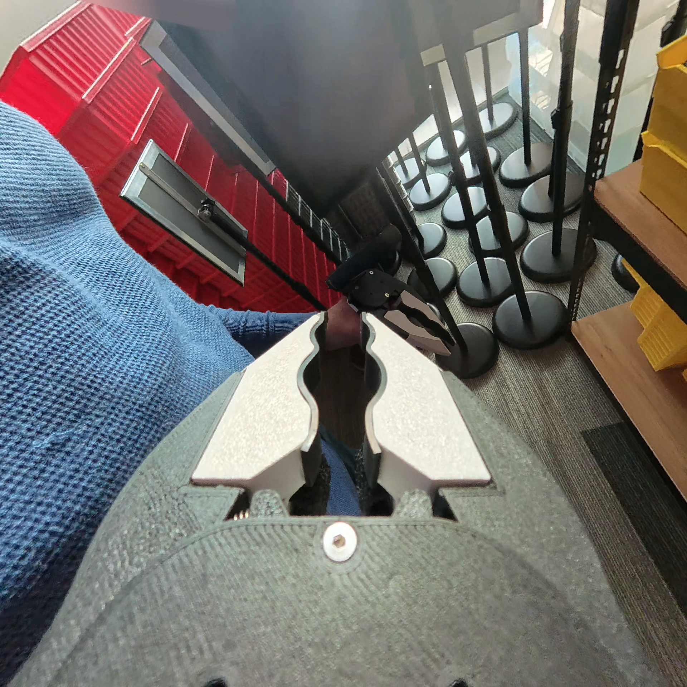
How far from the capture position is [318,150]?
43.2 centimetres

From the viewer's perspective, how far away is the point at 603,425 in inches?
34.96

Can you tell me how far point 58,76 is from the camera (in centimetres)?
57.9

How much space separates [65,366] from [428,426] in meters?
0.184

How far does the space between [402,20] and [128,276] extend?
0.459m

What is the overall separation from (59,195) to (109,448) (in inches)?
7.09

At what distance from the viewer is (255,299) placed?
1.168 metres

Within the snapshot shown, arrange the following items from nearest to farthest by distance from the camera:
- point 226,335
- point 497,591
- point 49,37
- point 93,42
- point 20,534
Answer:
1. point 497,591
2. point 20,534
3. point 226,335
4. point 49,37
5. point 93,42

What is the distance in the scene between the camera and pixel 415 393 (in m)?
0.086

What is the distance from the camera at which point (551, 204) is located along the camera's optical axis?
1.219 meters

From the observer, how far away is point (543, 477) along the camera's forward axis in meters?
0.064

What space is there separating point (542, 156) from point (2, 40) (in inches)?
91.67

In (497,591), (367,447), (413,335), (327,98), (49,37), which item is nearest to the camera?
(497,591)

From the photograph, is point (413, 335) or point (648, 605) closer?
point (413, 335)

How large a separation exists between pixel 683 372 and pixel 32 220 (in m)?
1.225

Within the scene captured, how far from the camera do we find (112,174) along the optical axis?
2.356 feet

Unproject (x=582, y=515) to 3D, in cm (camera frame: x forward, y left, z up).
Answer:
(83.6, -69.4, -50.0)

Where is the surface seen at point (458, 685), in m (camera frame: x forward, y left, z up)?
(0.037, -0.015, -0.044)

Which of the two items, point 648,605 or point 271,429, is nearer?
point 271,429

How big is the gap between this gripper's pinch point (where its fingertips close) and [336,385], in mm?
1353

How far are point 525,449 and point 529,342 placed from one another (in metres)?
1.164

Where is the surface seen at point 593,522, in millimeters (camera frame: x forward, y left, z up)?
(819, -711, -508)

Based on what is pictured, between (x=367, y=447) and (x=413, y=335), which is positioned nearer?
(x=367, y=447)

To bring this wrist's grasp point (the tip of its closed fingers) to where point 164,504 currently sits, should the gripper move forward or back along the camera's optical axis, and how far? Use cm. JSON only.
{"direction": "back", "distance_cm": 9.4}

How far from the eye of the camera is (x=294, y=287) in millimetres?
984

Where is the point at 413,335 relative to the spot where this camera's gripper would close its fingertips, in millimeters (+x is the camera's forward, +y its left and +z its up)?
(216, -89, -5)

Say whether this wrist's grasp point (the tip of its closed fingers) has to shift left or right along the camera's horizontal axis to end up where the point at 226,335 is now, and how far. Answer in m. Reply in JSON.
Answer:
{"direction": "left", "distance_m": 0.127}
